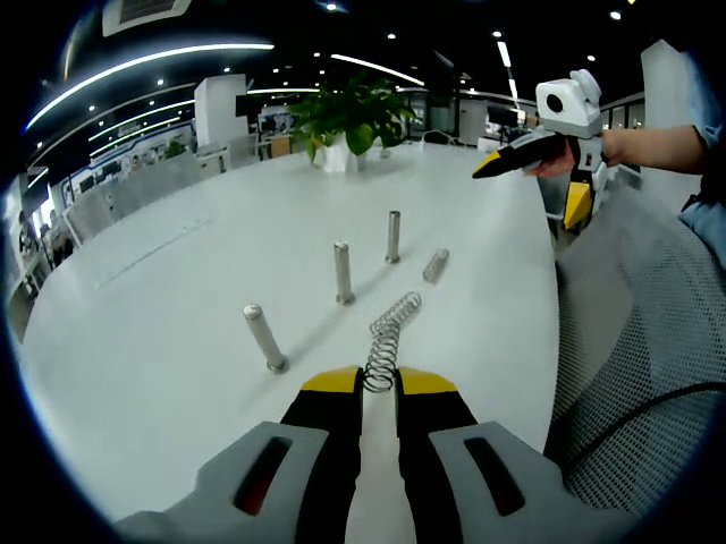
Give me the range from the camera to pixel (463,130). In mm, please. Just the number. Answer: 5201
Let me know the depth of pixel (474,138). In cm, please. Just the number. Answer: 517.6
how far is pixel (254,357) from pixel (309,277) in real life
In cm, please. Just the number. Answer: 11.0
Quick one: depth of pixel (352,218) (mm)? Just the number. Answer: 380
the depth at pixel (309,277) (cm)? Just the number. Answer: 25.0
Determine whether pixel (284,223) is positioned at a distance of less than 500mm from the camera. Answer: Yep.
